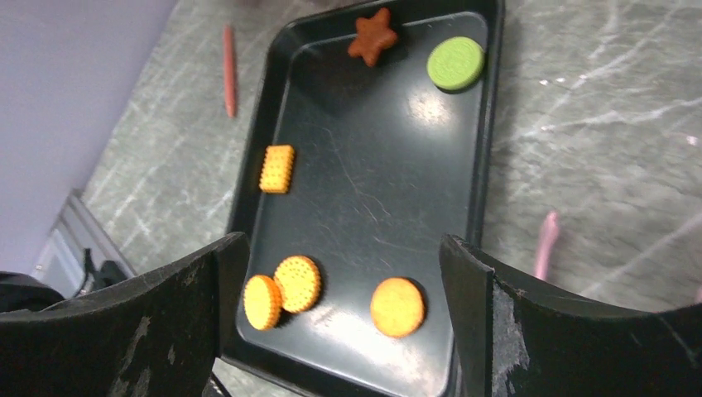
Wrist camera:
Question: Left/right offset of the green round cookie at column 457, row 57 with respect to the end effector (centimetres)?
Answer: Right by 8.5 cm.

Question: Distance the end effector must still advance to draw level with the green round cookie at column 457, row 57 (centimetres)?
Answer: ~19.0 cm.

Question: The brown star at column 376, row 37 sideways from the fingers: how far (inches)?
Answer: Right by 0.8 in.

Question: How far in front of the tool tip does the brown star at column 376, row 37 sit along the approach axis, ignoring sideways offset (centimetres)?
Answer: ~23.3 cm.

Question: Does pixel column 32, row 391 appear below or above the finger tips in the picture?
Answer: Below.

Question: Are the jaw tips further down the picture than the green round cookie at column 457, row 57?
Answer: Yes.

